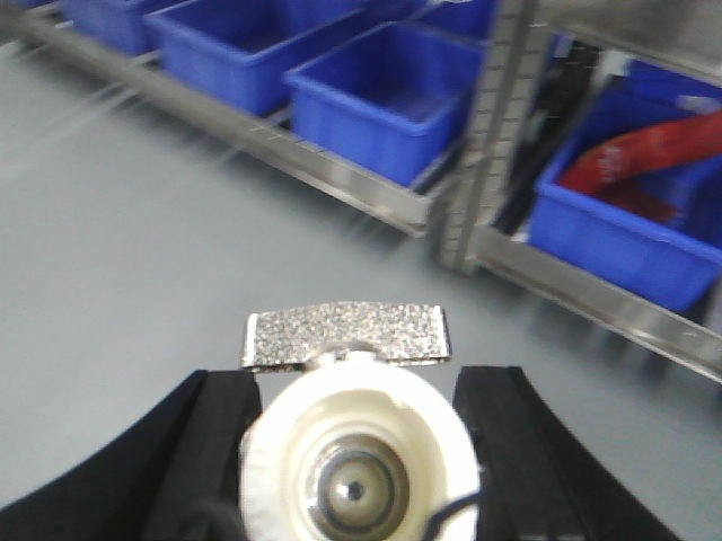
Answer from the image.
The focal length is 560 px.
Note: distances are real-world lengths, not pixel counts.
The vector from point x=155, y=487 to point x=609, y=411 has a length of 4.4 ft.
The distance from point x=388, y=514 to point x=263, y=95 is 5.0 ft.
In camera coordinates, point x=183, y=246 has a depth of 4.9 ft.
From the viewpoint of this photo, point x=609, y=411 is 4.1 ft away.
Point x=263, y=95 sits 5.0 ft from the camera.
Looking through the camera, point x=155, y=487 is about 0.3 ft away.
